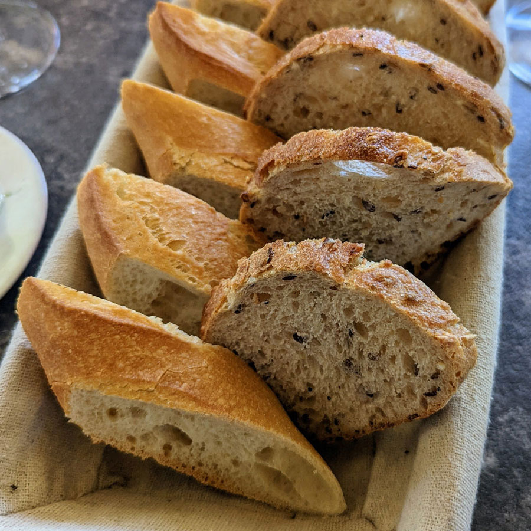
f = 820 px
> how long is the baguette slice seen at (171, 400)
Use cm. Number only.
10.0
